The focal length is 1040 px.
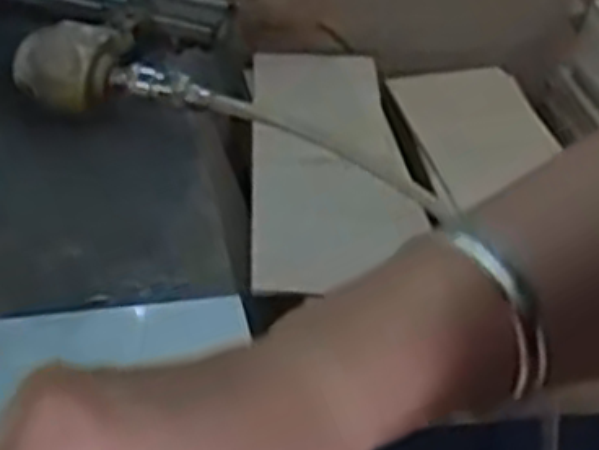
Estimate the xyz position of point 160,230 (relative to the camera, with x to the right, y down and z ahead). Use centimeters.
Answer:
(-7.0, 0.3, 51.8)

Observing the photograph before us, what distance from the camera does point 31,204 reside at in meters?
0.516

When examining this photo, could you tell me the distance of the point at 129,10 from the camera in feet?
2.024

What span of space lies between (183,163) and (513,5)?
46.0 centimetres

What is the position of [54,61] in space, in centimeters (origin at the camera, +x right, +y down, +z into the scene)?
(-13.2, -8.9, 54.8)

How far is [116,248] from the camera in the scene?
1.666 feet

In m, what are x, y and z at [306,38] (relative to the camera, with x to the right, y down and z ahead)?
(0.004, -0.159, 0.900)

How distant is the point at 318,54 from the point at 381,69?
0.057m

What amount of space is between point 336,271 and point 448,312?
0.401 metres

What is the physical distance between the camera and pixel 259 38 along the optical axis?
0.884 metres

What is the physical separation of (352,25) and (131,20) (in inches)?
12.86

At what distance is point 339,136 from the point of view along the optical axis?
31.18 inches

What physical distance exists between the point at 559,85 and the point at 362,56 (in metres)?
0.190

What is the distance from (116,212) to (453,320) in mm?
248

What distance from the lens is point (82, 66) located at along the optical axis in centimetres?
55.2

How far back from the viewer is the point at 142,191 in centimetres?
53.5

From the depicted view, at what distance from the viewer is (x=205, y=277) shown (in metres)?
0.501

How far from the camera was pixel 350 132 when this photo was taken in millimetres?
800
